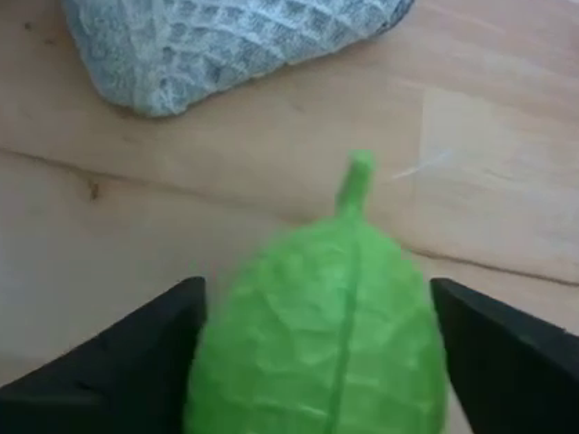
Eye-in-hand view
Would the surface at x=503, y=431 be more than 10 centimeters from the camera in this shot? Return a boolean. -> false
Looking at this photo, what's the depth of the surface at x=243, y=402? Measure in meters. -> 0.071 meters
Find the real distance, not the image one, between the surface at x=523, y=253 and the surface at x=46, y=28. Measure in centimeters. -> 13.6 centimeters
